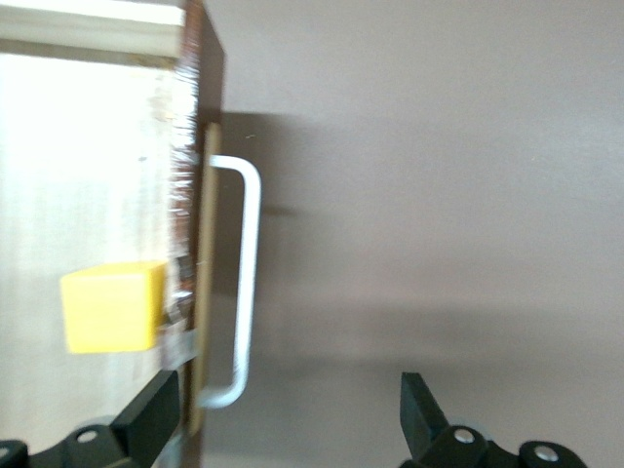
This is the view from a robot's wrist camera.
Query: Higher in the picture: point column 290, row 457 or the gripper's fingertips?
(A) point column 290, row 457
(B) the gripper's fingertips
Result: B
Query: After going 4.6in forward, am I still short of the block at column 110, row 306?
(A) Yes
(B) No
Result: B
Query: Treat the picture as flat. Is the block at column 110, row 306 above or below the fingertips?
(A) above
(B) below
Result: A
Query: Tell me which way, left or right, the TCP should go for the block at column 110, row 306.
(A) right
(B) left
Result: B
